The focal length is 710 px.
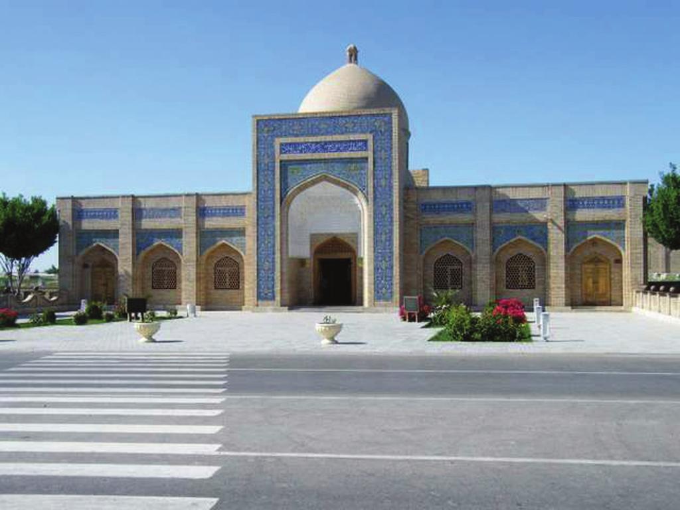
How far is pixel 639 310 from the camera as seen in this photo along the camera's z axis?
28.4 metres

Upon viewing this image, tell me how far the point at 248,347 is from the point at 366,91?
20.3 meters

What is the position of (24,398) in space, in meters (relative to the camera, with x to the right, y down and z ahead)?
(-4.36, 1.99, 9.84)

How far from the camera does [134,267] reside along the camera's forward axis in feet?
111

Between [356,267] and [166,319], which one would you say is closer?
[166,319]

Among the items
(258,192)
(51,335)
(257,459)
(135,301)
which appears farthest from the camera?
(258,192)

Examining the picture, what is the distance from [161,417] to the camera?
27.7ft

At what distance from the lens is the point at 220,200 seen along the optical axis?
33000 millimetres

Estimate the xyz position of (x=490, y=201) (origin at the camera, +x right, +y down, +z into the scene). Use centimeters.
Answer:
(653, -232, 3089)

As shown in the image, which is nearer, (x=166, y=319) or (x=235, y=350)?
(x=235, y=350)

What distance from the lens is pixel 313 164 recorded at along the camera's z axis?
31172mm

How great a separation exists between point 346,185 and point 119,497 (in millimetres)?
26020

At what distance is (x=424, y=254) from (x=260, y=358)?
17742 millimetres

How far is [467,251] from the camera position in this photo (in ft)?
103

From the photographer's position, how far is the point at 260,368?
13039 mm

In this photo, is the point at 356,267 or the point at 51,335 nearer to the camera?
the point at 51,335

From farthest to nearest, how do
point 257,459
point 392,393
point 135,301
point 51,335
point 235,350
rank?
1. point 135,301
2. point 51,335
3. point 235,350
4. point 392,393
5. point 257,459

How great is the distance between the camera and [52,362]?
14.2 m

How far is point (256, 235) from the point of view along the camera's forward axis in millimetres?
31438

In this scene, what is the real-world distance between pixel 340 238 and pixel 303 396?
2284 cm

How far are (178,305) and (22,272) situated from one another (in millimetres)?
8493

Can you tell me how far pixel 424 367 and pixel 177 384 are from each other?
4480 mm

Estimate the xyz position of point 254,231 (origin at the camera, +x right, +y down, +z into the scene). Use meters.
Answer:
(-3.81, -1.05, 31.56)
